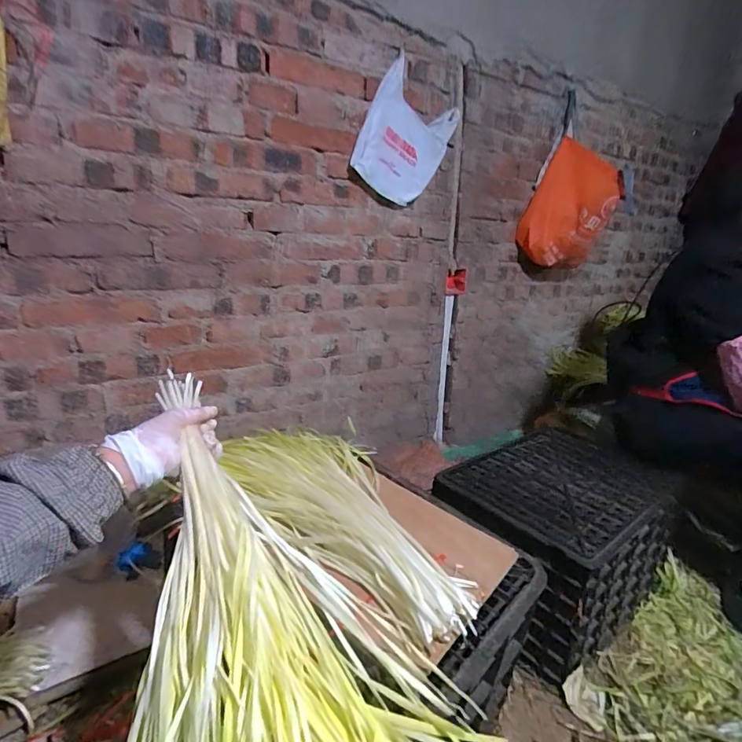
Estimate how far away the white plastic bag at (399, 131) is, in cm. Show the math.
Opposite edges: (404, 51), (351, 168)
Physical size ≈ 34.5 cm
Size in the image = √((404 - 351)² + (168 - 51)²) = 128 px
Focal length ≈ 450 px
Depth = focal length × physical size / size in the image = 450 × 34.5 / 128 = 121.3 cm
